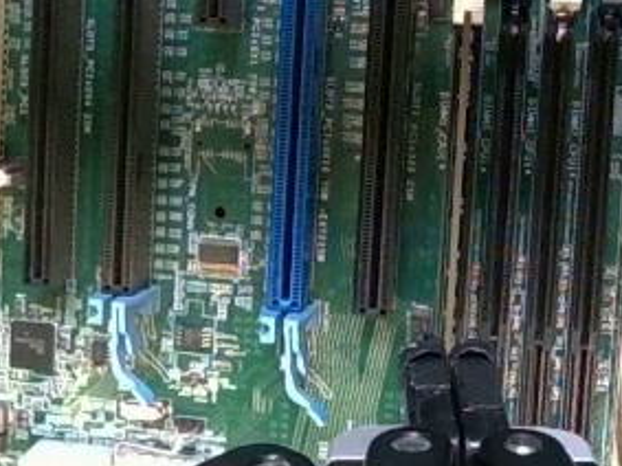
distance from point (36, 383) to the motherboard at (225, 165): 7.5 centimetres.
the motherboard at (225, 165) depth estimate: 21.3 centimetres.
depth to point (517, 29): 18.8 centimetres.
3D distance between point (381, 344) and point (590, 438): 5.3 centimetres.
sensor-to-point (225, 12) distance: 19.6 centimetres.
